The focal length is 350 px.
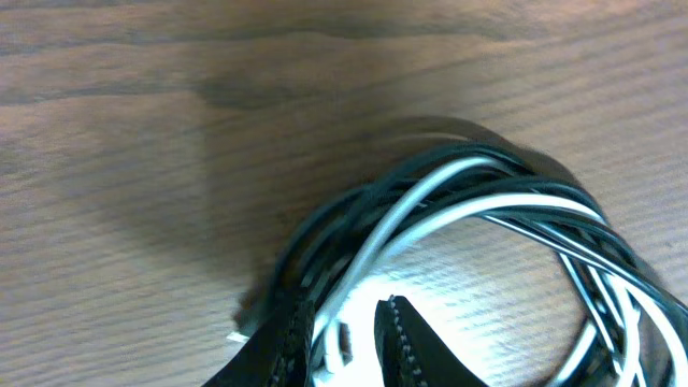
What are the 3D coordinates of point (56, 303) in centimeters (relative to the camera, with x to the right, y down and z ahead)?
(-9.9, 3.8, 11.8)

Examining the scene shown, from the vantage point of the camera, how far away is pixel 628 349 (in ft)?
0.406

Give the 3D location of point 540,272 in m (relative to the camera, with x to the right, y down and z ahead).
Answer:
(0.071, 0.029, 0.127)

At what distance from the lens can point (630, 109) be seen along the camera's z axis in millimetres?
120

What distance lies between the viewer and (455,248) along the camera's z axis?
123mm

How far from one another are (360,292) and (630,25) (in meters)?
0.129

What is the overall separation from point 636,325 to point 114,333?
0.185 meters

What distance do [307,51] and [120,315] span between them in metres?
0.110

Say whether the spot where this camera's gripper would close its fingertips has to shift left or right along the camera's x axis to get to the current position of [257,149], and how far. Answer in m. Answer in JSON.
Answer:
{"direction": "left", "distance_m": 0.028}

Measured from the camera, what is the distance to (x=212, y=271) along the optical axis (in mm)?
120

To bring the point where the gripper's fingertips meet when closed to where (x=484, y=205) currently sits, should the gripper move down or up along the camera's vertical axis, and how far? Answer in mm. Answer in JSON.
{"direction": "up", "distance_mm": 30}

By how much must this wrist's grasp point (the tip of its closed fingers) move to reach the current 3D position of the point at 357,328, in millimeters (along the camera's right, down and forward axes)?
(5, 15, 30)

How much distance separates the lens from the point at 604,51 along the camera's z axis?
11.6 centimetres

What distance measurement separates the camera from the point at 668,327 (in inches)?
4.76

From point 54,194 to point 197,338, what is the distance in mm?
67

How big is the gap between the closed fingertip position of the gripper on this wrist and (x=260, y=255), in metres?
0.040

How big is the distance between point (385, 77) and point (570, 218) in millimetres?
75

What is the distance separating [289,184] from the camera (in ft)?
0.383

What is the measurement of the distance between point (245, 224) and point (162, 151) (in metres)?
0.036

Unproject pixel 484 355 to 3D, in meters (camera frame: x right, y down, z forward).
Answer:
(0.052, 0.060, 0.130)

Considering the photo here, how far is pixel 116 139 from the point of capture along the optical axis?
11.2 cm

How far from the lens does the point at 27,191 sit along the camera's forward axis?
0.370 feet
